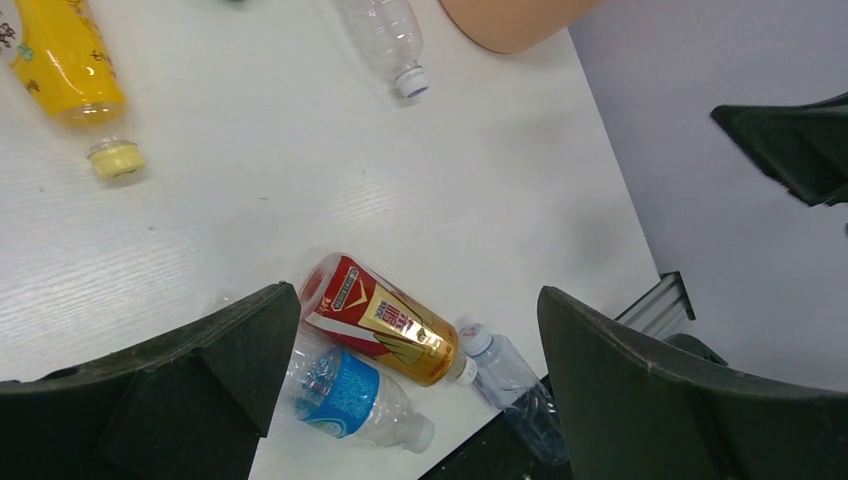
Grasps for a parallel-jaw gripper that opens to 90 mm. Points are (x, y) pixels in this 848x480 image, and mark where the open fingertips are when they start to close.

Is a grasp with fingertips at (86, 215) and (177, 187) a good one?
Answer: No

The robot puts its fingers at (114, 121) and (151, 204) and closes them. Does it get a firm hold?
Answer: Yes

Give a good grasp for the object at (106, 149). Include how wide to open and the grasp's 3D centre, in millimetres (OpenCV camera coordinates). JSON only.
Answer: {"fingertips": [[102, 138], [130, 194]], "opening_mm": 46, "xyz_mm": [-236, -59, 323]}

